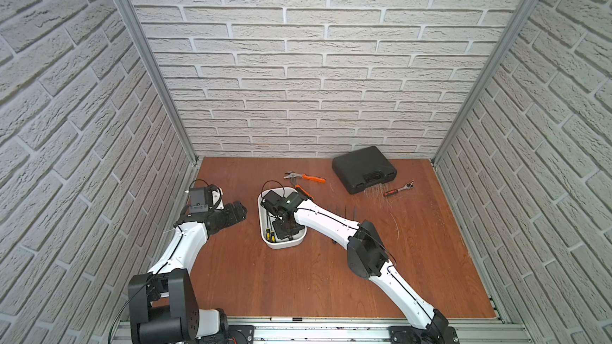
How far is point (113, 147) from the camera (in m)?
0.736
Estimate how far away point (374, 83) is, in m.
0.973
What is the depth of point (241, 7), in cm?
77.8
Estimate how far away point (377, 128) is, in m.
1.137
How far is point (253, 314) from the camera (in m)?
0.806
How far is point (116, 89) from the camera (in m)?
0.747
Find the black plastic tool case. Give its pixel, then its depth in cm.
(372, 167), 114.8 cm
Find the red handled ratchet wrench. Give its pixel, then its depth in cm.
(409, 185), 111.5 cm
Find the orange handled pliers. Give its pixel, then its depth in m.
(292, 174), 1.161 m
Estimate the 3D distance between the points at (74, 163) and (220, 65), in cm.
55.1
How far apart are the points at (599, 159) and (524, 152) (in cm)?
20.3
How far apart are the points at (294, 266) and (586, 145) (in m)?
0.853
